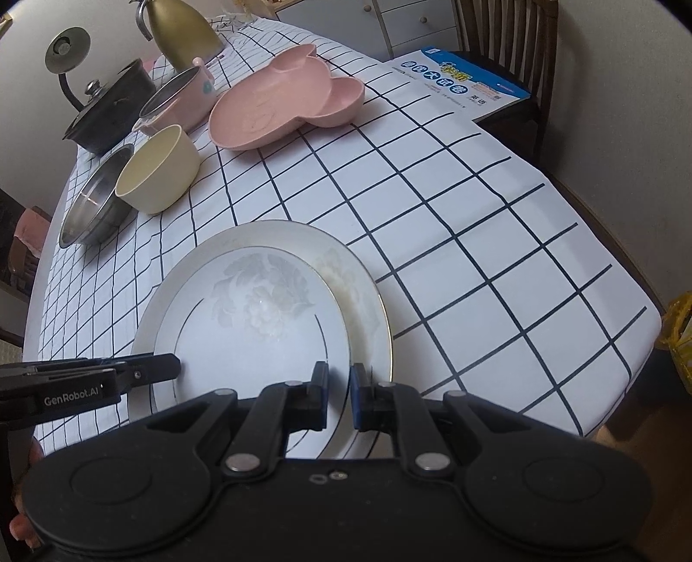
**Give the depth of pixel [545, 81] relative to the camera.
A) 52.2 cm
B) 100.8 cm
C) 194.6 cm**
A

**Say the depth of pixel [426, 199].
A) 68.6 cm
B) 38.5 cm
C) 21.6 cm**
C

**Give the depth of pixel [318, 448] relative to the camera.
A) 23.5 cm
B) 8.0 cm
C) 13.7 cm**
C

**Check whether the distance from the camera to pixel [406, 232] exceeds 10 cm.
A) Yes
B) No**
A

